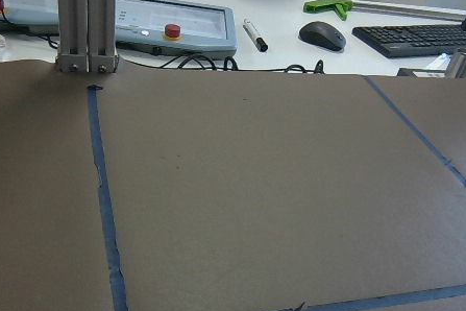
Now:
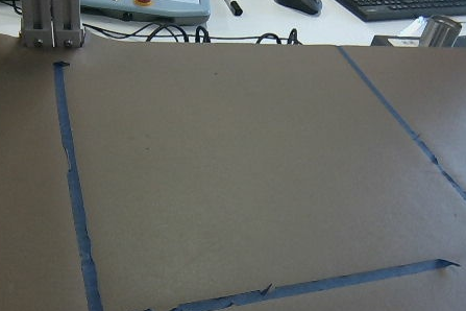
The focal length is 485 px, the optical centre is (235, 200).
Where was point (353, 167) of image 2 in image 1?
[384, 190]
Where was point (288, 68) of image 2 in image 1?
[315, 95]
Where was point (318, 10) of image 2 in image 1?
[342, 47]
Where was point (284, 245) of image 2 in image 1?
[315, 265]
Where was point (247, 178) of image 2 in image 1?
[277, 198]
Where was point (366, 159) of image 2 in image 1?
[397, 182]
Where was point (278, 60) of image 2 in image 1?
[306, 87]
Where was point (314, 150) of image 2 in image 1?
[343, 173]
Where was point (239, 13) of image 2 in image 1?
[264, 48]
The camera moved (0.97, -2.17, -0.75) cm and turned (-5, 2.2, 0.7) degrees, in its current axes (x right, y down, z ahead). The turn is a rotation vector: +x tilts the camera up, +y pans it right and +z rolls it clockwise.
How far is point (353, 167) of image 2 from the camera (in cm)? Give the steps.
Match in image 1: (384, 190)
Lens distortion: small
Without the rotation = (384, 190) rotated by (5, -2.2, -0.7) degrees = (364, 146)
Shift in y = 146 - 167 = -21 px
Pixels from centre = 146 - 200 = -54 px
Depth = (focal length * move down - pixels from centre * move ahead) / shift = (485 * (-2.17) - (-54) * (-0.75)) / (-21) = (-1052.45 - 40.5) / (-21) = -1092.95 / (-21) = 52.0 cm
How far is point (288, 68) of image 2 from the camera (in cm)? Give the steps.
Match in image 1: (315, 95)
Lens distortion: small
Without the rotation = (315, 95) rotated by (5, -2.2, -0.7) degrees = (296, 50)
Shift in y = 50 - 68 = -18 px
Pixels from centre = 50 - 200 = -150 px
Depth = (focal length * move down - pixels from centre * move ahead) / shift = (485 * (-2.17) - (-150) * (-0.75)) / (-18) = (-1052.45 - 112.5) / (-18) = -1164.95 / (-18) = 64.7 cm
